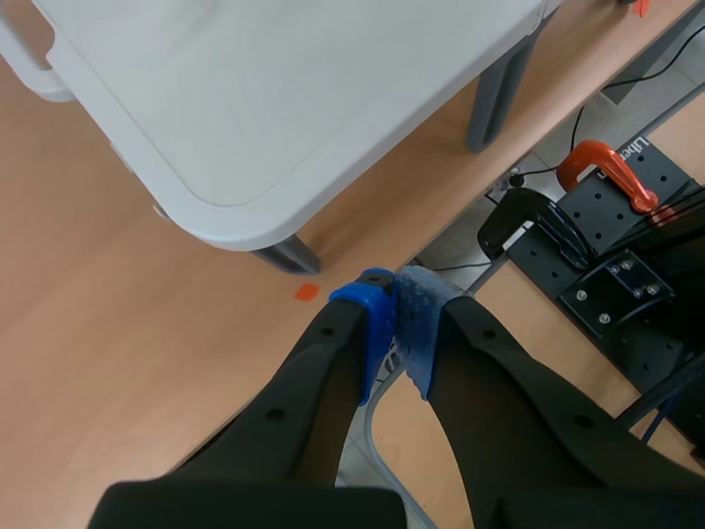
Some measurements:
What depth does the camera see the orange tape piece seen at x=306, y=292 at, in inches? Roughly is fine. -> 19in
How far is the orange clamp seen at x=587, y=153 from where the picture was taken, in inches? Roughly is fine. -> 18in
